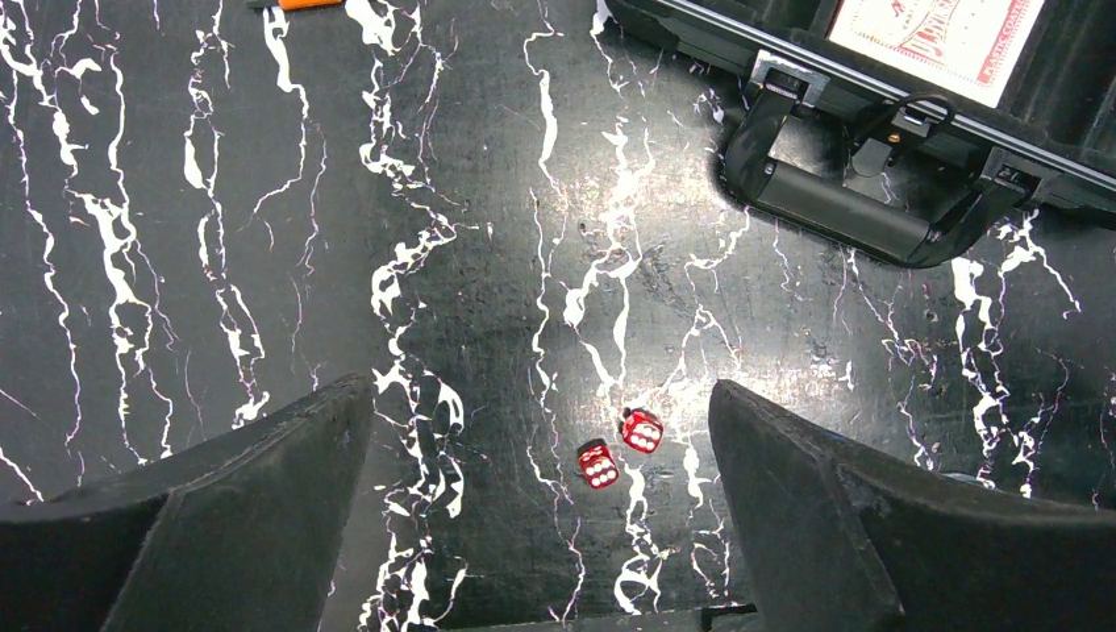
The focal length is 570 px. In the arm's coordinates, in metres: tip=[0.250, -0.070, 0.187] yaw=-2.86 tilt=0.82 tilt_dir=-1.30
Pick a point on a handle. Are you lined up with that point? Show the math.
Handle: pixel (904, 240)
Going straight down, the gripper lands at: (541, 335)
Error right in the image ≈ 0.190 m
Error up in the image ≈ 0.051 m
Image right, in the arm's axes = (cos(yaw), sin(yaw)) = (cos(-2.86), sin(-2.86)) = (-0.961, -0.278)
Image up, in the arm's axes = (-sin(yaw), cos(yaw)) = (0.278, -0.961)
Move = error right × image right + error up × image up = 0.190 × (-0.961, -0.278) + 0.051 × (0.278, -0.961) = (-0.168, -0.102) m
Target = tip + move = (0.250, -0.070) + (-0.168, -0.102) = (0.082, -0.172) m
Length of the move = √((-0.168)² + (-0.102)²) = 0.197 m
Lined up (within 0.02 m)? 0.197 ≥ 0.02, so no
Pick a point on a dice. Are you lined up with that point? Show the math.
Dice: pixel (594, 457)
Going straight down, the gripper lands at: (541, 335)
Error right in the image ≈ 0.029 m
Error up in the image ≈ -0.066 m
Image right, in the arm's axes = (cos(yaw), sin(yaw)) = (cos(-2.86), sin(-2.86)) = (-0.961, -0.278)
Image up, in the arm's axes = (-sin(yaw), cos(yaw)) = (0.278, -0.961)
Move = error right × image right + error up × image up = 0.029 × (-0.961, -0.278) + (-0.066) × (0.278, -0.961) = (-0.046, 0.055) m
Target = tip + move = (0.250, -0.070) + (-0.046, 0.055) = (0.204, -0.015) m
Length of the move = √((-0.046)² + 0.055²) = 0.072 m
Lined up (within 0.02 m)? 0.072 ≥ 0.02, so no
